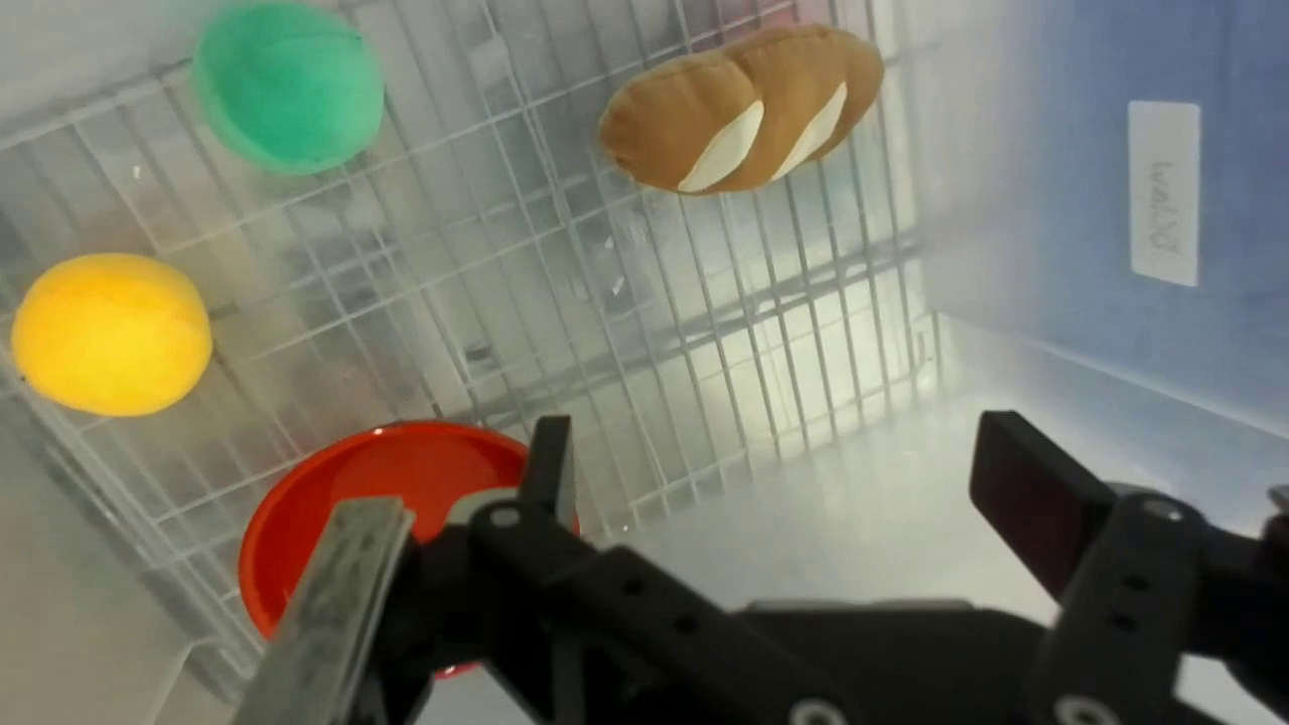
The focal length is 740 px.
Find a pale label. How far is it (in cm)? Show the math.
Location: (1164, 191)
Edge pixels: (1164, 101), (1164, 281)
Span in the image = 281 - 101 = 180 px
Physical span: about 7.0 cm
Depth = focal length * physical span / span in the image = 740 * 7.0 / 180 = 28.8 cm
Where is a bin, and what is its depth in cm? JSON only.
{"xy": [1068, 202], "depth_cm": 32.1}
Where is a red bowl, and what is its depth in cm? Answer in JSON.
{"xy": [424, 468], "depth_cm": 38.0}
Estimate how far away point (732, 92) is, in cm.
29.6
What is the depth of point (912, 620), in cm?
9.4
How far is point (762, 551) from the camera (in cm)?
50.3
